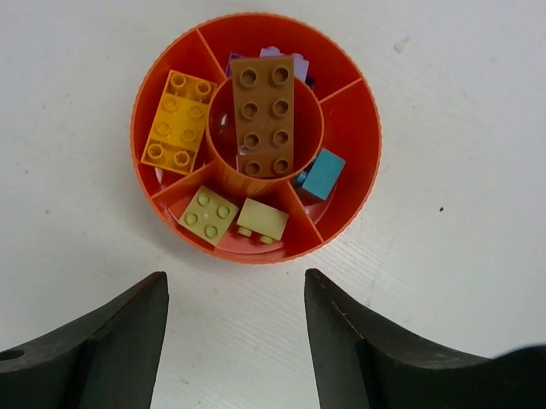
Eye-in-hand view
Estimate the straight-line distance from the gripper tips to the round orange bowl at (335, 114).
About 17.3 cm.
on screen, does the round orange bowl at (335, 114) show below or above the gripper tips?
Above.
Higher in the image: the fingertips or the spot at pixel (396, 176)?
The spot at pixel (396, 176).
